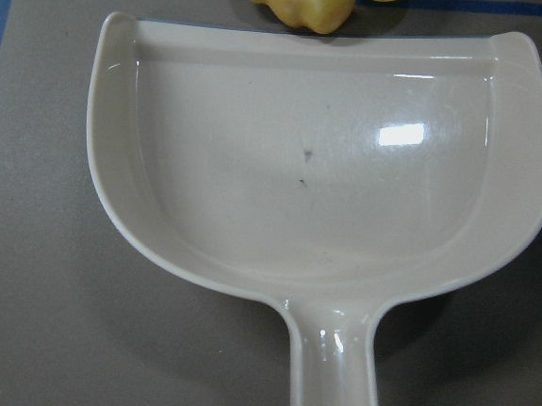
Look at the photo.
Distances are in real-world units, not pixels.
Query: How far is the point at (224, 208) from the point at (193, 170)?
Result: 0.028m
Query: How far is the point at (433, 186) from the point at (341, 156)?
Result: 0.053m
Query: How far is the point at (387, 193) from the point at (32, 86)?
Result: 0.213m
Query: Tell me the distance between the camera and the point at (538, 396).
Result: 0.213m
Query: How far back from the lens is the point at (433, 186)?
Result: 0.242m
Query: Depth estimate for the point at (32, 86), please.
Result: 0.258m
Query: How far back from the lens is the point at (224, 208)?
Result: 0.236m
